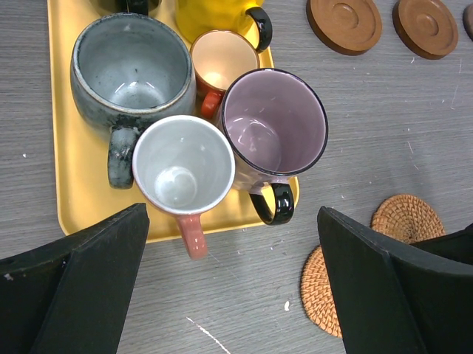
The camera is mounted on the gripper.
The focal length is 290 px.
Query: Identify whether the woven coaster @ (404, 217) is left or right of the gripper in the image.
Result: right
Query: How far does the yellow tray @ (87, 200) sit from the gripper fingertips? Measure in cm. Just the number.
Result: 16.3
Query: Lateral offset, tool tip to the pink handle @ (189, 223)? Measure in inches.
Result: left 1.2
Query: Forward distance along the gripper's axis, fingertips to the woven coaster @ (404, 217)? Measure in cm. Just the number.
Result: 9.7
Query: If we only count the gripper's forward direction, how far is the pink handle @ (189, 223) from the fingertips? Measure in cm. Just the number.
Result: 2.1
